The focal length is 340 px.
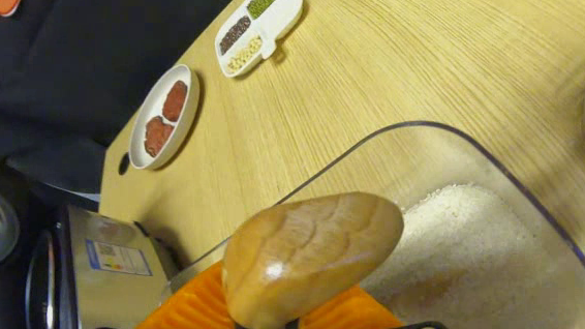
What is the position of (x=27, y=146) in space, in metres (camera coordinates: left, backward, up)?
(0.853, -0.826, 0.019)

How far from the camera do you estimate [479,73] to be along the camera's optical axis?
221mm

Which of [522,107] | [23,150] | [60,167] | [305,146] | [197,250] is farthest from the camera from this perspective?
[60,167]

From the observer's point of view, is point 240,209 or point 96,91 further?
point 96,91

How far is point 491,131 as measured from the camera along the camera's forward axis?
0.205 metres

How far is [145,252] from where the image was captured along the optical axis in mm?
335

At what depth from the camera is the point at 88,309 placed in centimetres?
21.3

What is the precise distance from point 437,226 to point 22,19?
0.853m

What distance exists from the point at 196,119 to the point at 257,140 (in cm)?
17.6

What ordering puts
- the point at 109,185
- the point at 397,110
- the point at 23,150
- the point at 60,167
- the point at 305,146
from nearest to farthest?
the point at 397,110 < the point at 305,146 < the point at 109,185 < the point at 23,150 < the point at 60,167

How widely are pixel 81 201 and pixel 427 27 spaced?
130.0 centimetres

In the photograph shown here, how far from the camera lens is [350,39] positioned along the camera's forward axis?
0.334 meters

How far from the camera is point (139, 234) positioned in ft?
1.198

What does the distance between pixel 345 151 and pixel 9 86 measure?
0.879 meters

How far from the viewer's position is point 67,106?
75.1 centimetres

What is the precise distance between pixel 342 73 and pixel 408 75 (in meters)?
0.079

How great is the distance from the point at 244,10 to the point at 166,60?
1.077 ft

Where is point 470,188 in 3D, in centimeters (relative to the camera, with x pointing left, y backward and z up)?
(-12.1, -20.4, -2.4)

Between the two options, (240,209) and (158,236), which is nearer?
(240,209)

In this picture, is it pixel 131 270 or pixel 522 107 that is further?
pixel 131 270

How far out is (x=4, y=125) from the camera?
2.373 feet

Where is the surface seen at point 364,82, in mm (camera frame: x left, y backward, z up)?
(-70, -303, 87)

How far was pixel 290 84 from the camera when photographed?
0.379 meters
